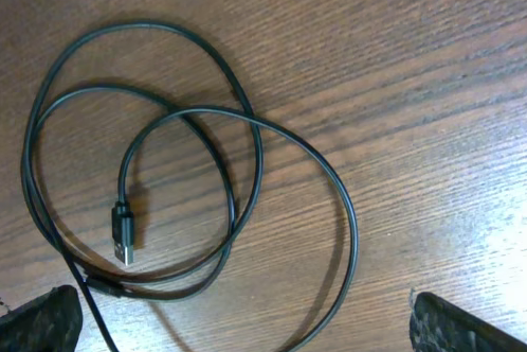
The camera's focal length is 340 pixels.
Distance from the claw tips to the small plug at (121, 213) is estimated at 4 in.
